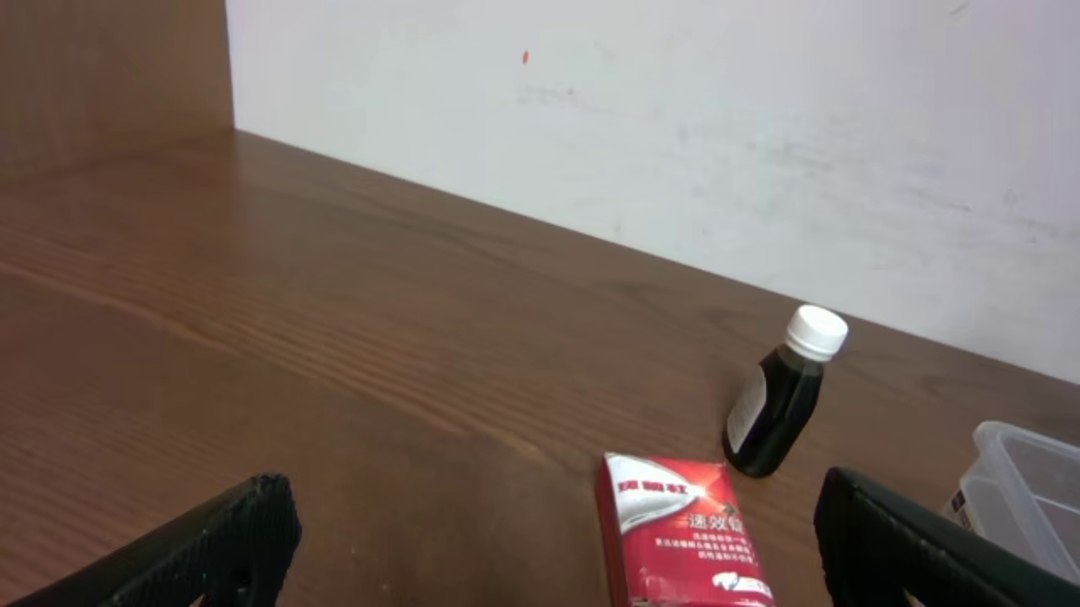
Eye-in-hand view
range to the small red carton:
9.8 inches
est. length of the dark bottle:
4.6 inches
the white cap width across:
1.1 inches
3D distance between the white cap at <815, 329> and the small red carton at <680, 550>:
5.8 inches
